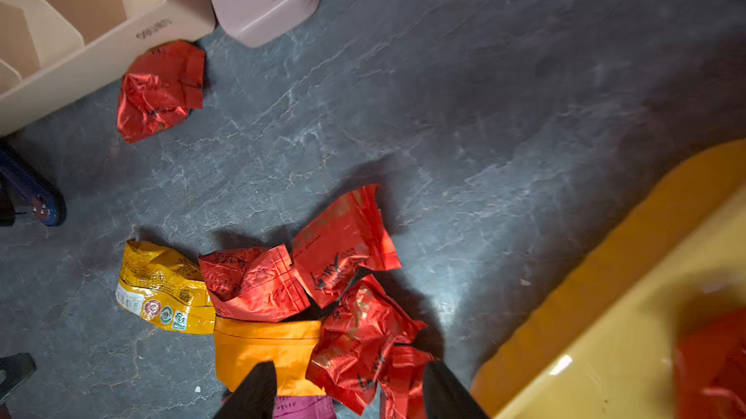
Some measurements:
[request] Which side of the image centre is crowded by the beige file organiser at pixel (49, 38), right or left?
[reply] left
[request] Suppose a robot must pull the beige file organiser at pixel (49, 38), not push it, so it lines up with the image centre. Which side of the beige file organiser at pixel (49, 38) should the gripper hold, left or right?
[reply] right
